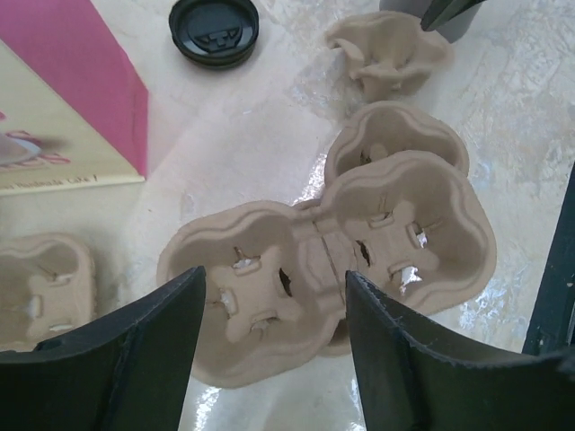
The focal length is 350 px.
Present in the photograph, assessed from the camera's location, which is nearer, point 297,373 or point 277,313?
point 277,313

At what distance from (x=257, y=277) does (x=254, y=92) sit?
8.40 inches

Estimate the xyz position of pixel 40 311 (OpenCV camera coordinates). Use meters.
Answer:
(-0.230, 0.084, 0.315)

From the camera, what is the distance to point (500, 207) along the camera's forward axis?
33.6 cm

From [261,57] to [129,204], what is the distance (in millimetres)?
212

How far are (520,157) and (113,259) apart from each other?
0.41 meters

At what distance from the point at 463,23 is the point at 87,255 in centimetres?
43.3

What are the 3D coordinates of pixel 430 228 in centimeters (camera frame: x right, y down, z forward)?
(10.0, 0.7, 25.4)

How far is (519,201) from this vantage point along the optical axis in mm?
338

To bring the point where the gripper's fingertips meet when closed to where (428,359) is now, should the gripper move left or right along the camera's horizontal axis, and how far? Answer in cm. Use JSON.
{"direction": "right", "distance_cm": 3.2}

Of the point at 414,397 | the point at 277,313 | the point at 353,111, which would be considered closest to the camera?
the point at 414,397

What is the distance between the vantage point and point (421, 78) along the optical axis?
346 mm

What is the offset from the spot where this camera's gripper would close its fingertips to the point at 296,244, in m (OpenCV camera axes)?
(0.010, -0.007, 0.082)

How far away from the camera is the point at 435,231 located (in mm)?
251

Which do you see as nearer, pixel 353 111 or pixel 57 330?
pixel 57 330

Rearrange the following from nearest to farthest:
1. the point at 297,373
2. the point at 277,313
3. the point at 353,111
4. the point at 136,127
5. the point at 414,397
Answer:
the point at 414,397 → the point at 277,313 → the point at 297,373 → the point at 136,127 → the point at 353,111

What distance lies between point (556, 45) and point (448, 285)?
1.150 ft

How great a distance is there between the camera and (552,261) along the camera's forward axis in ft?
1.05

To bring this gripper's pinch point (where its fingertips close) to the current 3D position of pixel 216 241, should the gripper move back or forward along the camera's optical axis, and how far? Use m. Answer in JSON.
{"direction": "forward", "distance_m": 0.084}

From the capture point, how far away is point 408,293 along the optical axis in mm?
222

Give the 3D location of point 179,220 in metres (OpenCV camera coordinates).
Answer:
(-0.110, 0.002, 0.336)

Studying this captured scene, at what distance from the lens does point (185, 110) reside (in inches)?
14.54

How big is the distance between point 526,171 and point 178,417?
374 millimetres

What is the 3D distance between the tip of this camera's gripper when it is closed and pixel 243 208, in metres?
0.09

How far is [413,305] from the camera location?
21.2cm

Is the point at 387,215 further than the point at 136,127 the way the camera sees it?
No

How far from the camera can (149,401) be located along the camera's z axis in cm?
8.8
